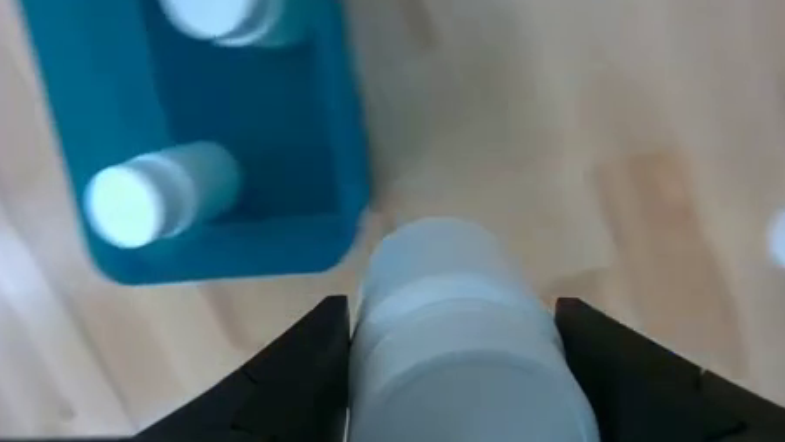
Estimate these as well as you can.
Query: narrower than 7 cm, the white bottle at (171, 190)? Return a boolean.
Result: True
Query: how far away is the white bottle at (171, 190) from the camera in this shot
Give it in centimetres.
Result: Depth: 24.0 cm.
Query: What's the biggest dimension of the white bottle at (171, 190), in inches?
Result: It's 3.1 in long.
